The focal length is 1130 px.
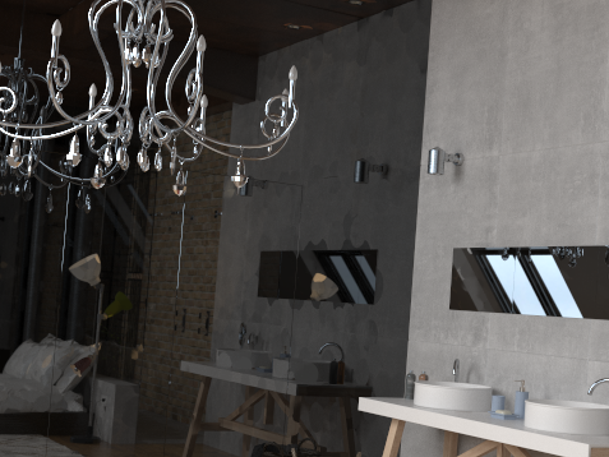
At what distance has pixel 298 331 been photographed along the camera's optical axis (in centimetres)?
688

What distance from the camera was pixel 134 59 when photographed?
5142mm

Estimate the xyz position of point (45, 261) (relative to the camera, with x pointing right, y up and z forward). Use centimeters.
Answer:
(-138, -18, 621)

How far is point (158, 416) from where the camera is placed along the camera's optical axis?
21.2 ft

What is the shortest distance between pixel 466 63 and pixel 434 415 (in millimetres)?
2293

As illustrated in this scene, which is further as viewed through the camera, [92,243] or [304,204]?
[304,204]

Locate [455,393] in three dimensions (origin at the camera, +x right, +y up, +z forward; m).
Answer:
(0.82, -0.90, 6.08)

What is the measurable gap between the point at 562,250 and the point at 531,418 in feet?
3.43

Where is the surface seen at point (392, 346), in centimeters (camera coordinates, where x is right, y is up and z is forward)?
(56, -75, 718)

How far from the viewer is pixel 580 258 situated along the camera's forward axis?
5819mm

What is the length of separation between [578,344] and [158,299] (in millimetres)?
2363

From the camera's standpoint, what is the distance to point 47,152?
6233 mm

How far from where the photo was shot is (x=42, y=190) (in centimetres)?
621

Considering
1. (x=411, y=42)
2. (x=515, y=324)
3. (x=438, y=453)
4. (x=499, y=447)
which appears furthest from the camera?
(x=411, y=42)

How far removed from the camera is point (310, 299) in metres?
6.93

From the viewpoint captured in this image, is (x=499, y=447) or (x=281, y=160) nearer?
(x=499, y=447)

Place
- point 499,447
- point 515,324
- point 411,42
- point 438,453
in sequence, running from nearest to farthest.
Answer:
point 499,447 < point 515,324 < point 438,453 < point 411,42

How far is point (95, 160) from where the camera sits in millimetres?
6348

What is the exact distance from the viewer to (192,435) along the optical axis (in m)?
6.56

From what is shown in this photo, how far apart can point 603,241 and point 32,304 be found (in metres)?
3.03

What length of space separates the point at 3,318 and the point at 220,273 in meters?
1.25

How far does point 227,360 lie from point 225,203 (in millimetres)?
919

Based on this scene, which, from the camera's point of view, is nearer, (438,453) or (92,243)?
(92,243)
